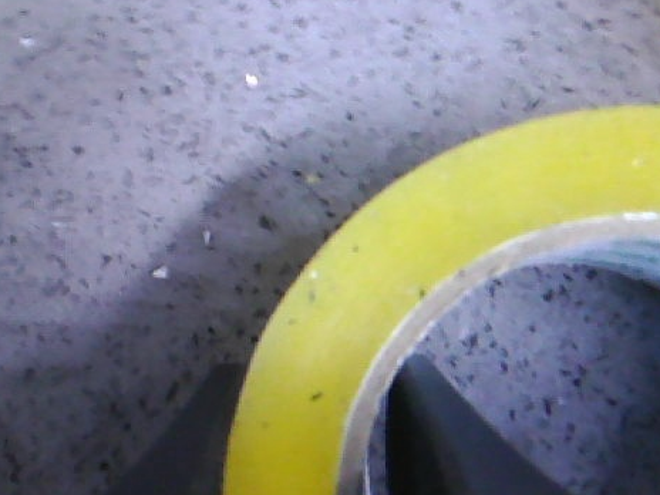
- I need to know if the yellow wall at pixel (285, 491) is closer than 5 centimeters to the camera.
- No.
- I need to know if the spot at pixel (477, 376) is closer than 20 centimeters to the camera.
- Yes.
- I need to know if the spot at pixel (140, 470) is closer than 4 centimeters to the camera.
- No.
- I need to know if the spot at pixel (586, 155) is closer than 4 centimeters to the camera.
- No.
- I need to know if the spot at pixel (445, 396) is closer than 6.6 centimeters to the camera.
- No.
